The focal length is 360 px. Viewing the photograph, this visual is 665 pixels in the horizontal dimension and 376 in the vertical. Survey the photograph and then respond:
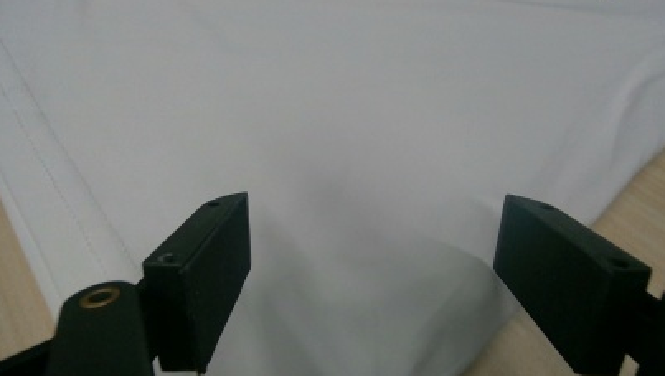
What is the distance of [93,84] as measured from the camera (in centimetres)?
15.3

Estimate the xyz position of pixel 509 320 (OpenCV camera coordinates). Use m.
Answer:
(0.055, 0.041, 0.109)

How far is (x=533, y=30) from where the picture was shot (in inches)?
6.79

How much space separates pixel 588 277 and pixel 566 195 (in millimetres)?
76

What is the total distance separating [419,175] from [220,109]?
0.278 feet

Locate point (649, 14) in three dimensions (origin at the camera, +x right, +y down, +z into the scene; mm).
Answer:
(160, -88, 179)

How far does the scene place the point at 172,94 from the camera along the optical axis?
0.496ft

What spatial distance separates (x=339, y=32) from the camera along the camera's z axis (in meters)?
0.170

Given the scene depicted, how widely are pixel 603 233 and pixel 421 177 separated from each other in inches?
2.56

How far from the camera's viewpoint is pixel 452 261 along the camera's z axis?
0.118 meters

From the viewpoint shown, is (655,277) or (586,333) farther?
(655,277)

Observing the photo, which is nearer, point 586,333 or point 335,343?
point 586,333

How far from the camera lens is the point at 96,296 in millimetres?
62

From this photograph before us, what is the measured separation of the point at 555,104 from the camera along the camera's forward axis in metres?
0.150

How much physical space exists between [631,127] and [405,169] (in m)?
0.098

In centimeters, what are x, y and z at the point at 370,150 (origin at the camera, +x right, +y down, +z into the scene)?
(1.5, -1.4, 13.8)

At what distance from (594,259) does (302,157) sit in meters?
0.097

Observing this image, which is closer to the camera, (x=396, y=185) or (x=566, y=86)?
(x=396, y=185)

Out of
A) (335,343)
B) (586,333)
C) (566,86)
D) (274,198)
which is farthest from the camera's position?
(566,86)

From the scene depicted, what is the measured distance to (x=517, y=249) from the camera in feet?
0.284

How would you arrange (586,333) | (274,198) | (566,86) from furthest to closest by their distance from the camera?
1. (566,86)
2. (274,198)
3. (586,333)

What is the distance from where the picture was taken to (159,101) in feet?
0.491

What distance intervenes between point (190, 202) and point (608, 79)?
0.184 m
